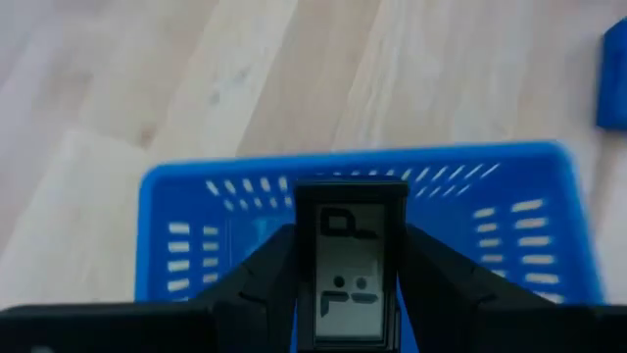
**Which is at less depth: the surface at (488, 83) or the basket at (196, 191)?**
the basket at (196, 191)

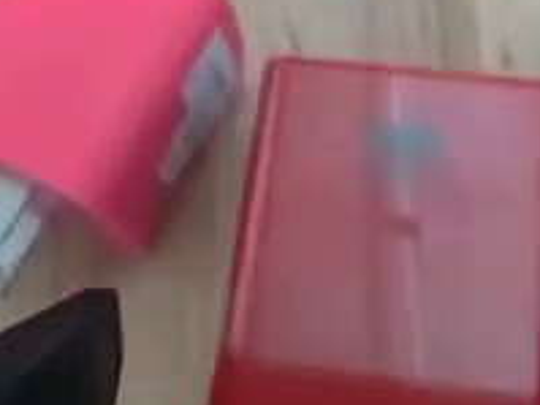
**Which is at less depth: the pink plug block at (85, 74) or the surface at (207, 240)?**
the pink plug block at (85, 74)

